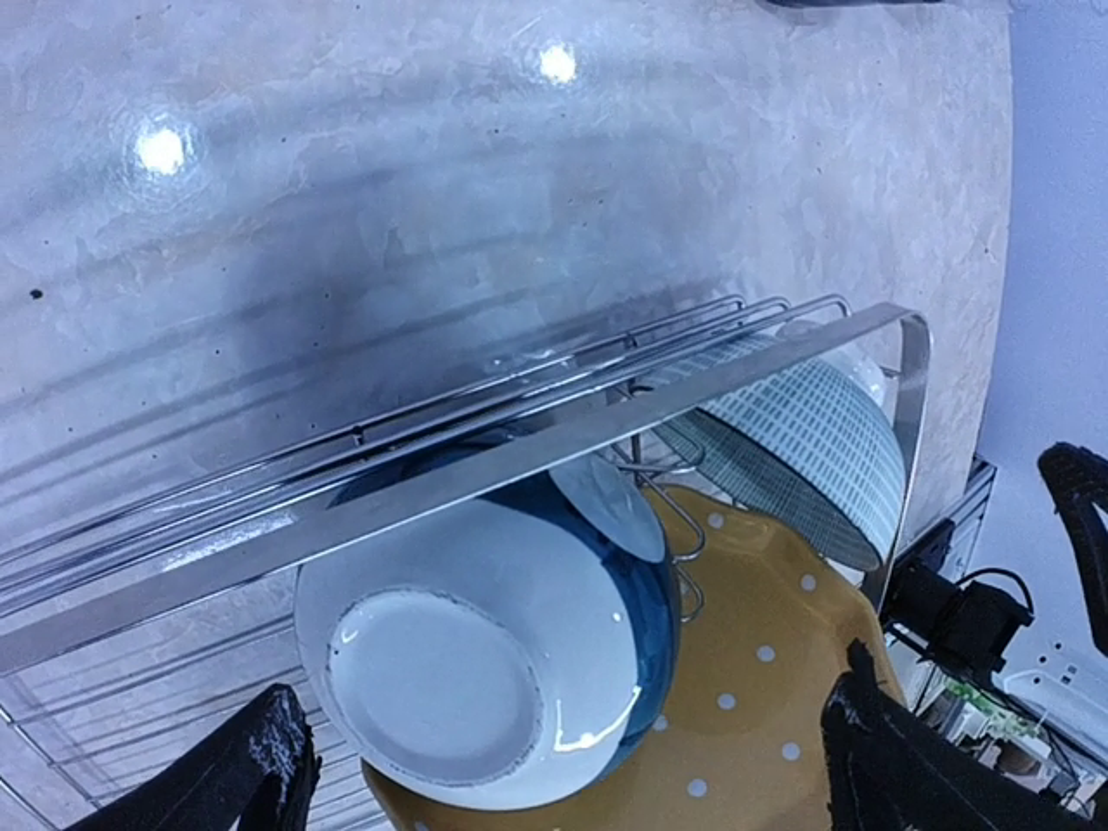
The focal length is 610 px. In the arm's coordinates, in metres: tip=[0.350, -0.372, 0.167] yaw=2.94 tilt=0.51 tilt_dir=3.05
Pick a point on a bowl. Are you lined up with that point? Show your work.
Bowl: at (487, 644)
Spot straight below the gripper: (471, 595)
Error right in the image: about 0.000 m
Error up in the image: about -0.011 m
Image right, in the arm's axes = (cos(yaw), sin(yaw)) = (cos(2.94), sin(2.94)) = (-0.980, 0.200)
Image up, in the arm's axes = (-sin(yaw), cos(yaw)) = (-0.200, -0.980)
Move = error right * image right + error up * image up = 0.000 * (-0.980, 0.200) + (-0.011) * (-0.200, -0.980) = (0.002, 0.011) m
Goal = tip + move = (0.350, -0.372) + (0.002, 0.011) = (0.352, -0.361) m
Length of the move = sqrt(0.002^2 + 0.011^2) = 0.011 m
Lined up (within 0.02 m)? 0.011 < 0.02, so yes
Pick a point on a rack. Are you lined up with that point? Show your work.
Rack: at (141, 587)
Spot straight below the gripper: (471, 595)
Error right in the image: about -0.069 m
Error up in the image: about 0.012 m
Image right, in the arm's axes = (cos(yaw), sin(yaw)) = (cos(2.94), sin(2.94)) = (-0.980, 0.200)
Image up, in the arm's axes = (-sin(yaw), cos(yaw)) = (-0.200, -0.980)
Move = error right * image right + error up * image up = -0.069 * (-0.980, 0.200) + 0.012 * (-0.200, -0.980) = (0.065, -0.026) m
Goal = tip + move = (0.350, -0.372) + (0.065, -0.026) = (0.415, -0.398) m
Length of the move = sqrt(0.065^2 + (-0.026)^2) = 0.070 m
Lined up (within 0.02 m)? 0.070 >= 0.02, so no
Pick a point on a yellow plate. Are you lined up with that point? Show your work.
Yellow plate: at (733, 753)
Spot straight below the gripper: (471, 595)
Error right in the image: about 0.081 m
Error up in the image: about -0.101 m
Image right, in the arm's axes = (cos(yaw), sin(yaw)) = (cos(2.94), sin(2.94)) = (-0.980, 0.200)
Image up, in the arm's axes = (-sin(yaw), cos(yaw)) = (-0.200, -0.980)
Move = error right * image right + error up * image up = 0.081 * (-0.980, 0.200) + (-0.101) * (-0.200, -0.980) = (-0.059, 0.115) m
Goal = tip + move = (0.350, -0.372) + (-0.059, 0.115) = (0.291, -0.257) m
Length of the move = sqrt((-0.059)^2 + 0.115^2) = 0.129 m
Lined up (within 0.02 m)? 0.129 >= 0.02, so no
